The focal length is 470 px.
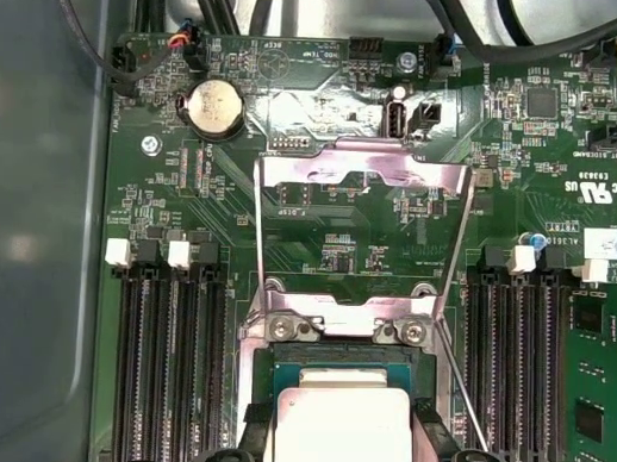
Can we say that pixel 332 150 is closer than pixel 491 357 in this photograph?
Yes

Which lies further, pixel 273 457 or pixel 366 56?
pixel 366 56

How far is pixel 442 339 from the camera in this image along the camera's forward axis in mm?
168

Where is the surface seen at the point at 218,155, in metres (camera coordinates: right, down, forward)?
(-0.033, -0.028, 0.176)

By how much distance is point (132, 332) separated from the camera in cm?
16.7

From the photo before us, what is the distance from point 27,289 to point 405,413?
4.64 inches

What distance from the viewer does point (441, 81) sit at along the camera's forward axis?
17.8 cm

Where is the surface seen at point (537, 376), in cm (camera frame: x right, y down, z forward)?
(8.1, 5.2, 16.5)

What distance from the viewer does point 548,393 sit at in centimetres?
16.4

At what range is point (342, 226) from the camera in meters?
0.174

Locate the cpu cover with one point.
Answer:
(354, 169)

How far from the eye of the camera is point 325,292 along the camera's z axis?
17.2 cm

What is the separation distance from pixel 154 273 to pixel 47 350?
39 mm

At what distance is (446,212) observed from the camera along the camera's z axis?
0.174 m

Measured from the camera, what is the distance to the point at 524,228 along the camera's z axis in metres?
0.174

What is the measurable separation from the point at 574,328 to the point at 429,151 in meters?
0.080

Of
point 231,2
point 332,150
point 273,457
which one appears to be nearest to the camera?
point 332,150

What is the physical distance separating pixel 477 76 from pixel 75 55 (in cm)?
14.3
